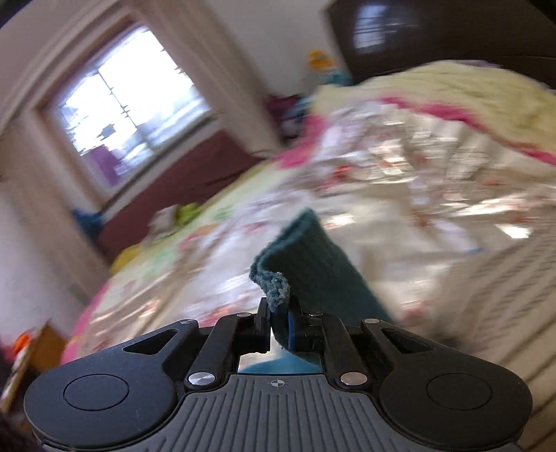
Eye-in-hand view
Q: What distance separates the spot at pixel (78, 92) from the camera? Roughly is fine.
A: about 1.7 m
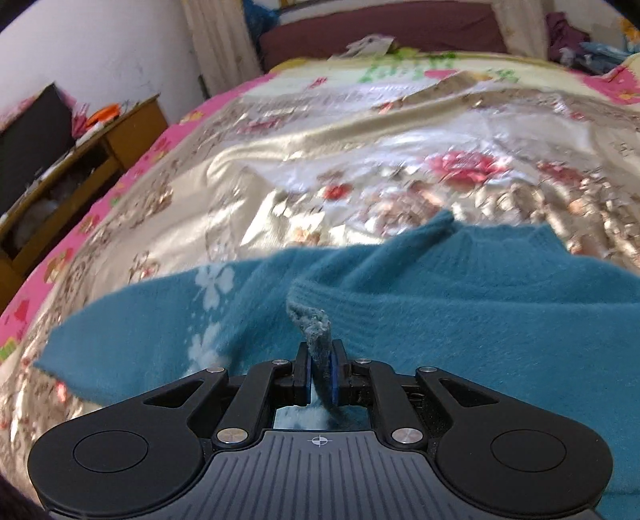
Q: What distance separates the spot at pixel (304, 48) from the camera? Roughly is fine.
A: about 1.5 m
